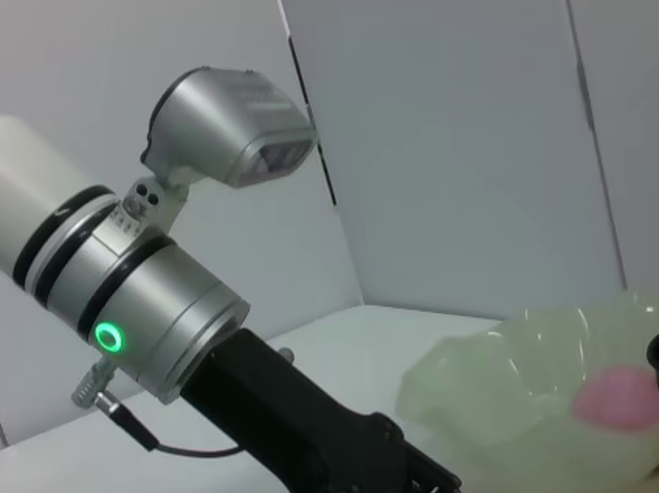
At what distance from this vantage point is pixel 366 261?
1018mm

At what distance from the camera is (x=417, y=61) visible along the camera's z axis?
2.737ft

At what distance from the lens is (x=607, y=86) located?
66.2 centimetres

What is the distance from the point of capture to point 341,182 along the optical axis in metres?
1.008

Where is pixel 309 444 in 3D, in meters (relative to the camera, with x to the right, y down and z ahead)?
(-0.008, 0.075, 0.352)

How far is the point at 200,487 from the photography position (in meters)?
0.646

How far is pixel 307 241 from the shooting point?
3.362 ft

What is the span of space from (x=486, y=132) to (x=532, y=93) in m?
0.069

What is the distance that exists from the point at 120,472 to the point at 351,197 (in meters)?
0.406

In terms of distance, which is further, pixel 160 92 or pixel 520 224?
pixel 160 92

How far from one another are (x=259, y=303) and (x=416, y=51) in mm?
323

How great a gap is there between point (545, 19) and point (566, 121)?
7.6 cm

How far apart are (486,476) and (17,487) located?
1.303 feet

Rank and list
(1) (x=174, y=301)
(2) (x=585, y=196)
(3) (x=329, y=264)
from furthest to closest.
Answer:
(3) (x=329, y=264) → (2) (x=585, y=196) → (1) (x=174, y=301)

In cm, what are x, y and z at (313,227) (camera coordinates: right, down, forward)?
(-1.7, -2.1, 102.7)

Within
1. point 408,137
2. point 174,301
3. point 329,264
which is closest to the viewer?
point 174,301

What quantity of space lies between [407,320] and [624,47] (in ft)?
1.247

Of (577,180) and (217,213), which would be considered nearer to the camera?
(577,180)

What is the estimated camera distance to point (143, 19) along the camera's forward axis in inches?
36.90

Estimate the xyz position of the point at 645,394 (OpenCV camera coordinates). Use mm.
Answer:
(169, 79, 496)

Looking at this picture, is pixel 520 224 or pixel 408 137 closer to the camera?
pixel 520 224

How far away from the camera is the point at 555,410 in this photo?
603 millimetres

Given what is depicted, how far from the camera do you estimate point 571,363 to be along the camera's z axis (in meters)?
0.626
